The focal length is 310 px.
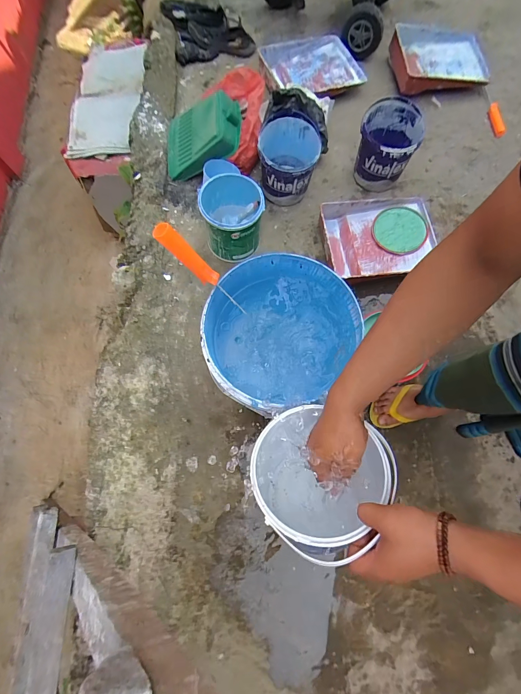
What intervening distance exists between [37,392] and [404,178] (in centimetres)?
238.0

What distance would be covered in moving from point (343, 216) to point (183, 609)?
4.040ft

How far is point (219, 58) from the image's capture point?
134.7cm

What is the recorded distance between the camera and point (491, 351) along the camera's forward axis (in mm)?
581

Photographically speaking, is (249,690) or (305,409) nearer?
(305,409)

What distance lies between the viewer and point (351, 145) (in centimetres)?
114.7

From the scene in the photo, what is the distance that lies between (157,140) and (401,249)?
99.4 centimetres

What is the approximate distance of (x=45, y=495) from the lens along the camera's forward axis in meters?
1.854

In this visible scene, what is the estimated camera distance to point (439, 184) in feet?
3.563

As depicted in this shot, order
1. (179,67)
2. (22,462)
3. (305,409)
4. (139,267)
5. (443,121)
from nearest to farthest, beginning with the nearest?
(305,409) → (139,267) → (443,121) → (179,67) → (22,462)

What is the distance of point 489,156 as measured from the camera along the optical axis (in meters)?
1.098

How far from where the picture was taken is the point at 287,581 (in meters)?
0.798

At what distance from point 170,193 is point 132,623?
116.4 centimetres

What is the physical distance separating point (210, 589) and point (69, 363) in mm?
1850

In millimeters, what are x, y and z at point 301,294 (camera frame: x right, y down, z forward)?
(90, -117, 683)

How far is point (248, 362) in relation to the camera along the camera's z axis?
2.096 feet

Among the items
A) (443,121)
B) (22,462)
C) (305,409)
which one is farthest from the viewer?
(22,462)

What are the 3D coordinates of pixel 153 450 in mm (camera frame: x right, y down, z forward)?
(-291, 281, 849)

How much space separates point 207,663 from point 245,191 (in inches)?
49.56

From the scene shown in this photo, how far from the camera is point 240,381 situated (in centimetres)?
62.8

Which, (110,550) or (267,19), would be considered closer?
(110,550)

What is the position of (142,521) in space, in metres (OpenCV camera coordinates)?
(-0.301, 0.446, 0.804)

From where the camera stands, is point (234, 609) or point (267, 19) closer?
point (234, 609)
